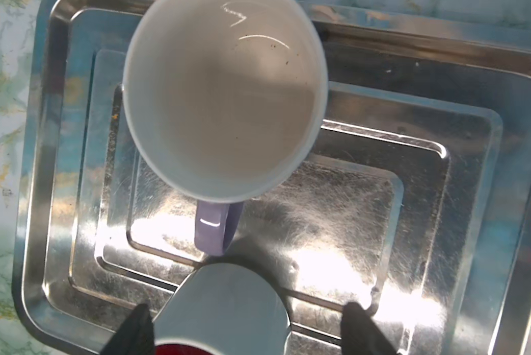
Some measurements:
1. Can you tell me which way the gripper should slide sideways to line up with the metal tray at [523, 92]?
right
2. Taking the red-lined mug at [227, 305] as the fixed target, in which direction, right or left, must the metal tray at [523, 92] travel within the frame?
left
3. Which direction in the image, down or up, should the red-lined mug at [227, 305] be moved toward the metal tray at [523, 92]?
up
